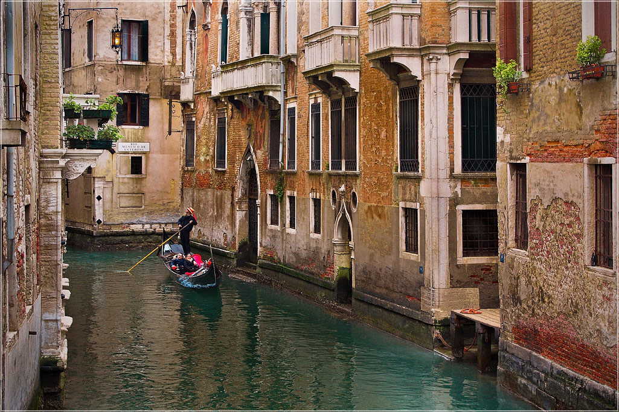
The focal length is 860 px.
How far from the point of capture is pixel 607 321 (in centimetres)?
910

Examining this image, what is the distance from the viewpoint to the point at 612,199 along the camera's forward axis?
9219 millimetres

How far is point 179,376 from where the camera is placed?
41.9 feet

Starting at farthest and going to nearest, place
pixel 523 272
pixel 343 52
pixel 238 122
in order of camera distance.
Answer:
pixel 238 122 > pixel 343 52 > pixel 523 272

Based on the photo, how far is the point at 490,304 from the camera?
14.4 metres

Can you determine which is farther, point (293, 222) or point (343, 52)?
point (293, 222)

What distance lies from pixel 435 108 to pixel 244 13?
957 cm

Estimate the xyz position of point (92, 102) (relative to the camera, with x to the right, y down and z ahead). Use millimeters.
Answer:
(-3354, -1602, 13336)

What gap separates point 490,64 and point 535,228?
179 inches

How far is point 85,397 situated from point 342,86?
8.66 m

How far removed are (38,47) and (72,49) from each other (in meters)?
20.6

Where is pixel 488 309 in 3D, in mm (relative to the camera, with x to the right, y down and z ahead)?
(2965, 1707, 14289)

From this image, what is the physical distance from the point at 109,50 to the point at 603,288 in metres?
23.7

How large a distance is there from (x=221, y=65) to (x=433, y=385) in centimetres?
1309

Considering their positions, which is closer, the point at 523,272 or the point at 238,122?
the point at 523,272

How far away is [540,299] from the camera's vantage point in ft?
34.9

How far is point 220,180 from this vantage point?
25.1m

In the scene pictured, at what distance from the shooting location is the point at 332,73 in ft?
55.3

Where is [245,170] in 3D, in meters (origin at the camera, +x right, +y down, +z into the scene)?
(-1.75, -0.97, 23.62)

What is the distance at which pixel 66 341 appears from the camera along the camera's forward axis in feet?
44.0

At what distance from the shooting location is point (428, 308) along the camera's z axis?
1428 centimetres

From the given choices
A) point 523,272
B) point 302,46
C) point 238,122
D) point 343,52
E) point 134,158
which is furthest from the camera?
point 134,158

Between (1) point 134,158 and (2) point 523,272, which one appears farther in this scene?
(1) point 134,158
